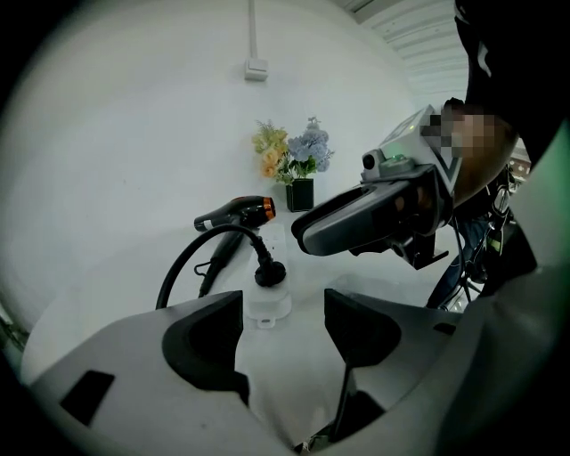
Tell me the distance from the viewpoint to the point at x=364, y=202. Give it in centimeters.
10.0

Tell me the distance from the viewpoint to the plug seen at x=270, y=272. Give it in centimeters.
14.4

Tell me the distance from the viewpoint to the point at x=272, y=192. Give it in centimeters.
54.0

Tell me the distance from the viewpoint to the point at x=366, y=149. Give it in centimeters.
70.4

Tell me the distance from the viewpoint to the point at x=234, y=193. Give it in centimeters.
48.0

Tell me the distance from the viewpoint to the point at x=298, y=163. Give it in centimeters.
38.2

